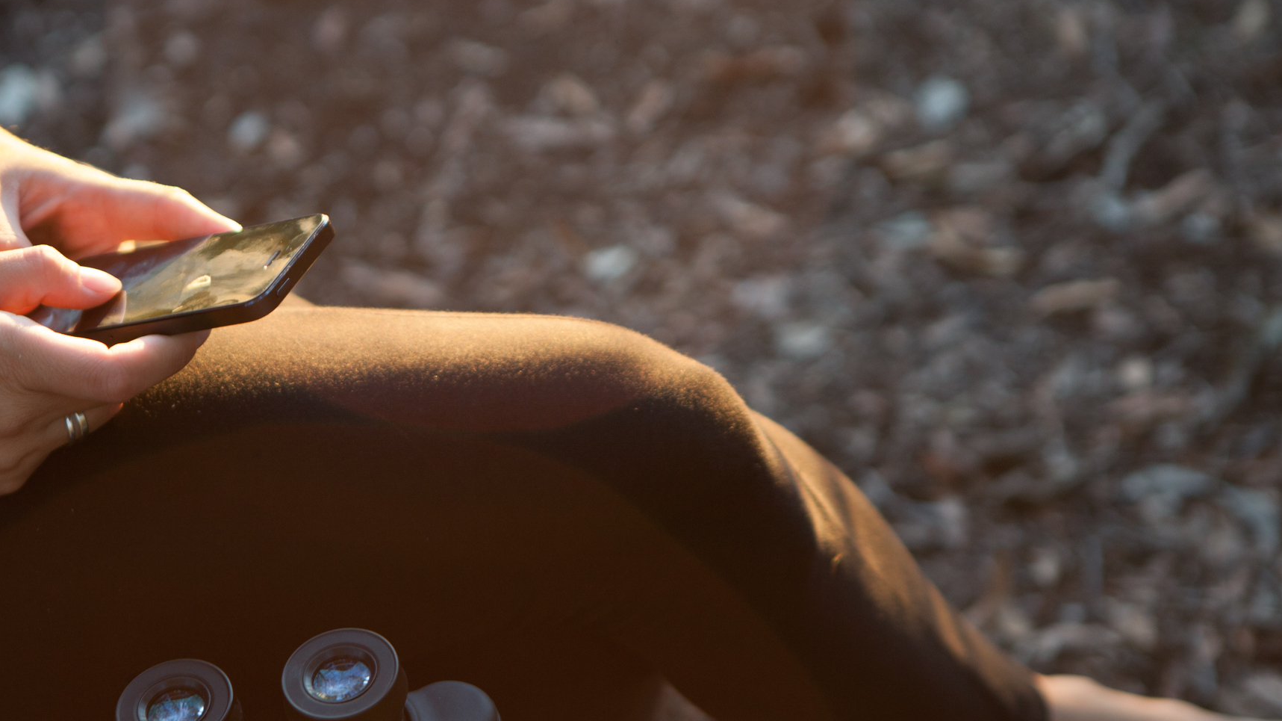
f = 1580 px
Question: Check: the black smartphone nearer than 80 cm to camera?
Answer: yes

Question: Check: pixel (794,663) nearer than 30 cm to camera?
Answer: no

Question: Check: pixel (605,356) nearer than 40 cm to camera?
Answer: no

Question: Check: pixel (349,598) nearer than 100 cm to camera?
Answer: yes

